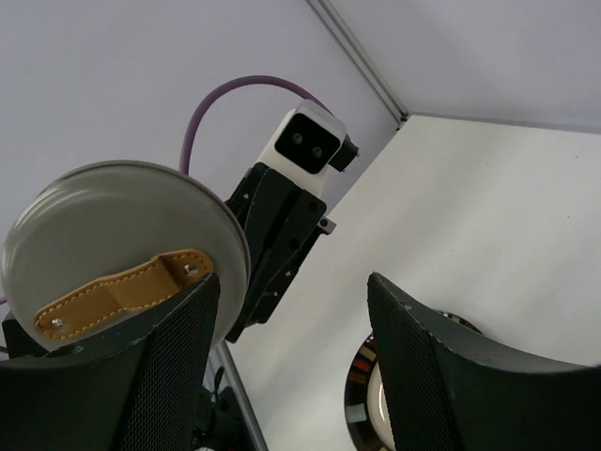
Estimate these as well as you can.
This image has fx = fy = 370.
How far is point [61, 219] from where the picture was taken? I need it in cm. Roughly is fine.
14 centimetres
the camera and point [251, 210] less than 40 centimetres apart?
Yes
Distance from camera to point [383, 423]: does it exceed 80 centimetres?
No
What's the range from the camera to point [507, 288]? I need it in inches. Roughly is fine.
19 inches
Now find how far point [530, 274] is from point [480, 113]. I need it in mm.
373 millimetres
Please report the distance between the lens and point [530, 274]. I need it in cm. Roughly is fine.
48 centimetres
